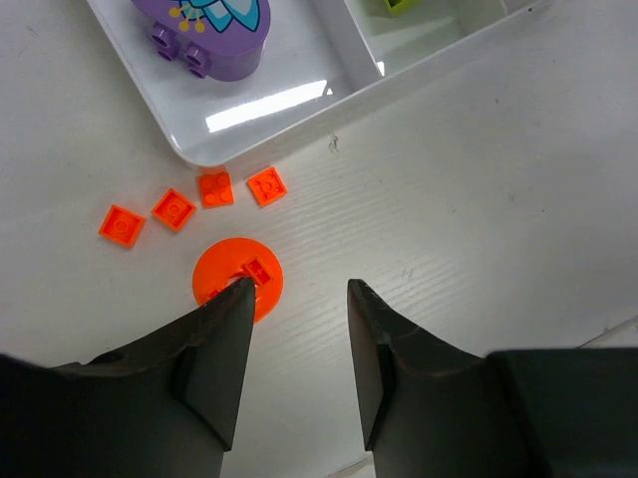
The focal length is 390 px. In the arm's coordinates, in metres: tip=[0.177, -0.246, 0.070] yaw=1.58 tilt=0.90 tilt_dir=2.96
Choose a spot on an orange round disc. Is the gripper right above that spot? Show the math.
Orange round disc: pixel (235, 258)
Going straight down, the gripper lands at: (283, 273)
Gap right in the image ≈ -0.025 m
Gap up in the image ≈ 0.009 m
Image right, in the arm's axes = (cos(yaw), sin(yaw)) = (cos(1.58), sin(1.58)) = (-0.009, 1.000)
Image up, in the arm's axes = (-sin(yaw), cos(yaw)) = (-1.000, -0.009)
Move = gap right × image right + gap up × image up = -0.025 × (-0.009, 1.000) + 0.009 × (-1.000, -0.009) = (-0.009, -0.025) m
Target = tip + move = (0.177, -0.246) + (-0.009, -0.025) = (0.168, -0.271) m
Length of the move = √((-0.009)² + (-0.025)²) = 0.027 m
Lined up (within 0.02 m)? 0.027 ≥ 0.02, so no
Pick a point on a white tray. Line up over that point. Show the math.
White tray: pixel (329, 49)
Going straight down, the gripper lands at: (283, 273)
Gap right in the image ≈ 0.026 m
Gap up in the image ≈ 0.123 m
Image right, in the arm's axes = (cos(yaw), sin(yaw)) = (cos(1.58), sin(1.58)) = (-0.009, 1.000)
Image up, in the arm's axes = (-sin(yaw), cos(yaw)) = (-1.000, -0.009)
Move = gap right × image right + gap up × image up = 0.026 × (-0.009, 1.000) + 0.123 × (-1.000, -0.009) = (-0.123, 0.025) m
Target = tip + move = (0.177, -0.246) + (-0.123, 0.025) = (0.054, -0.221) m
Length of the move = √((-0.123)² + 0.025²) = 0.126 m
Lined up already (within 0.02 m)? 0.126 ≥ 0.02, so no
